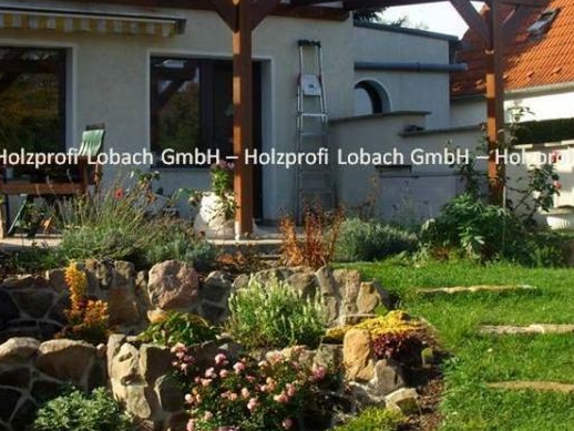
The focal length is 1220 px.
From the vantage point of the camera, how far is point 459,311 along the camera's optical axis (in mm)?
9707

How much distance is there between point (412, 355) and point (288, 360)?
2.92 ft

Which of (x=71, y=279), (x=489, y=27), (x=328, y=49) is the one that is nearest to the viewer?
(x=71, y=279)

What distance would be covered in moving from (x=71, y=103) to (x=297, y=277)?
272 inches

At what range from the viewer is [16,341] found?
9.44m

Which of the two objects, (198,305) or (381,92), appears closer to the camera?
(198,305)

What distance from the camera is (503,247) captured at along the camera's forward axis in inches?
501

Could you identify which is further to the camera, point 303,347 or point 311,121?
point 311,121

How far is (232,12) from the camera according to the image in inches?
538

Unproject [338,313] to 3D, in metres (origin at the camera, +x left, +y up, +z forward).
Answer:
(-0.44, -0.83, 10.40)

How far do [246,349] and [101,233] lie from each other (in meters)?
2.43

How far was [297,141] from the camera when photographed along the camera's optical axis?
59.4 feet

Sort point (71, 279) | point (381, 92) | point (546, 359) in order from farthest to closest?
point (381, 92), point (71, 279), point (546, 359)

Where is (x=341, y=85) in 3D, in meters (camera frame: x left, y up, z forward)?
(-0.84, 2.00, 18.71)

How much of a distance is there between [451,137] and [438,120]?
6518 mm

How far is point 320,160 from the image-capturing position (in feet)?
59.5

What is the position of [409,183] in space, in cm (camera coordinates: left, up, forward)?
(-163, 43, 1632)

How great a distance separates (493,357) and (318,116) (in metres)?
10.1

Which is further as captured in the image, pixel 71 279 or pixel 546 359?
pixel 71 279

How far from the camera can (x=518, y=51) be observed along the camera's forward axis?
28.0 metres

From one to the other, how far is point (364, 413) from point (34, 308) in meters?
3.88

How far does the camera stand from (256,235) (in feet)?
45.0

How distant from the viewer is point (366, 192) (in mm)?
17351
